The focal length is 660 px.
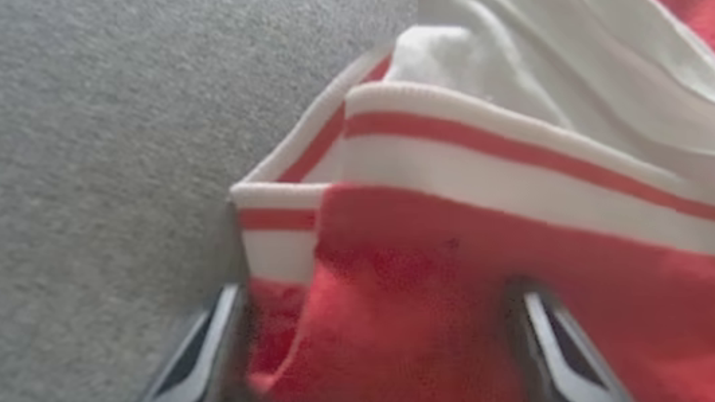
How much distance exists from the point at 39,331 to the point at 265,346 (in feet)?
0.100

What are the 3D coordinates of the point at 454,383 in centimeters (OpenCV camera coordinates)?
(1.4, 2.7, 9.6)

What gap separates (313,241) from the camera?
0.100m

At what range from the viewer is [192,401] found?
3.03 inches

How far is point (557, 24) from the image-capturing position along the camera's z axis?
12.3cm

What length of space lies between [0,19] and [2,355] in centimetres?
6.3

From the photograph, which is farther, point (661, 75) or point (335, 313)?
point (661, 75)

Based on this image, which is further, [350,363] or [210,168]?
[210,168]

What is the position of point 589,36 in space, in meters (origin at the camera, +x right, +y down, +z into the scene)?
(0.044, -0.031, 0.123)

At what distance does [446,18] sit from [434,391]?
0.066 metres

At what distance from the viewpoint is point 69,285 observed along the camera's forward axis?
0.307ft

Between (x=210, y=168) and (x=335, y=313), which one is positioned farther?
(x=210, y=168)

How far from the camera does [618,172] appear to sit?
110 mm

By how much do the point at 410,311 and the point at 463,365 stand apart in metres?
0.011

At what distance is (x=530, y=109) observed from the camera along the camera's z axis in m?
0.112

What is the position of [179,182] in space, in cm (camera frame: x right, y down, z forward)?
(-2.9, -0.3, 10.9)

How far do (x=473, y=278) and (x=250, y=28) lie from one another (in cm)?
7.1

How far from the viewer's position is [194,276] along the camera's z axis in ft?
0.328

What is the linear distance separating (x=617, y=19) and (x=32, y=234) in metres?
0.111

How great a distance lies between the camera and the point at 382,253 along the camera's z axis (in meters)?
0.097

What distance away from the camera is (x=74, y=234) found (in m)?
0.098
